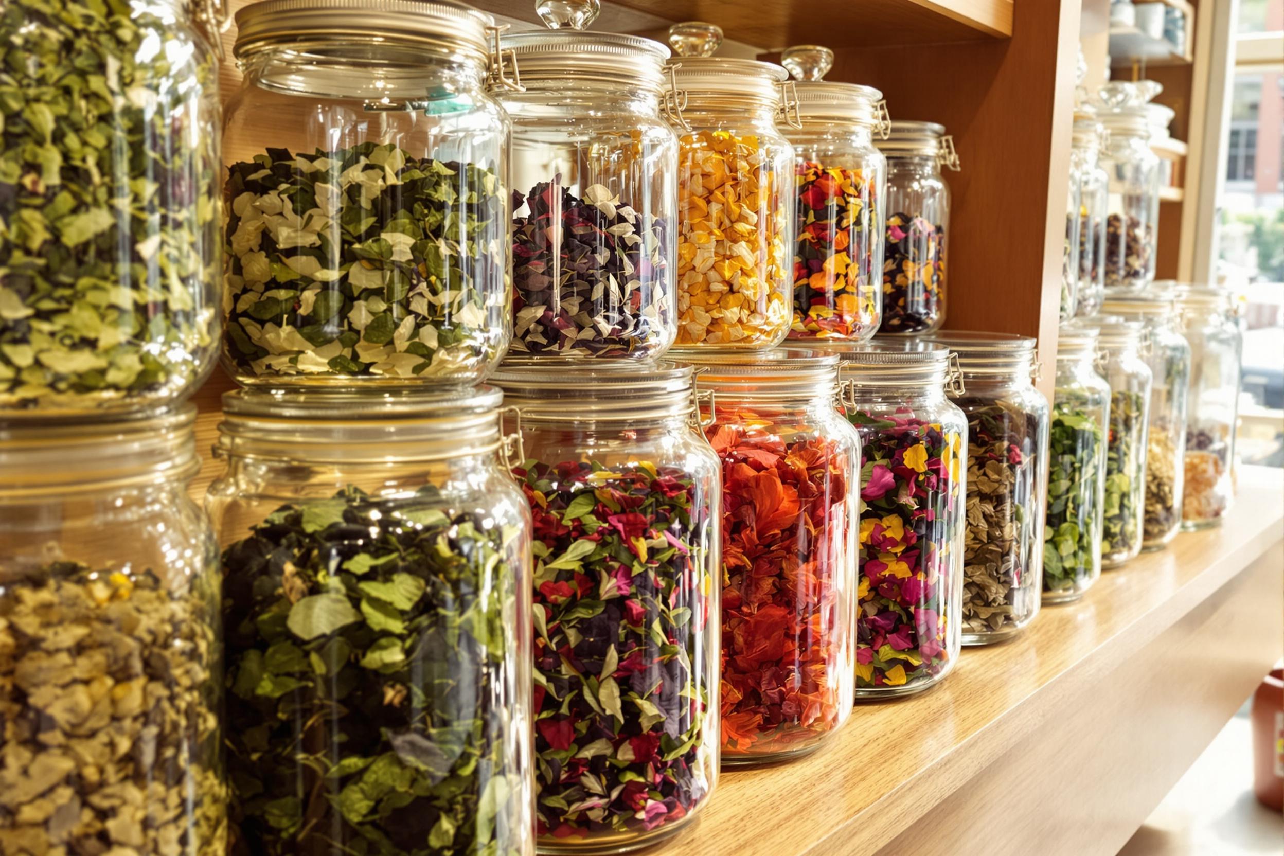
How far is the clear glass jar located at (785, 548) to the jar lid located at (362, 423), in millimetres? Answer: 310 mm
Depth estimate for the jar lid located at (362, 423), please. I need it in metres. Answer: 0.802 m
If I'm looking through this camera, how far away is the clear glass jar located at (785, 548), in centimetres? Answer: 102.5 cm
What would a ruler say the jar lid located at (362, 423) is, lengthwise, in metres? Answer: 0.124 m
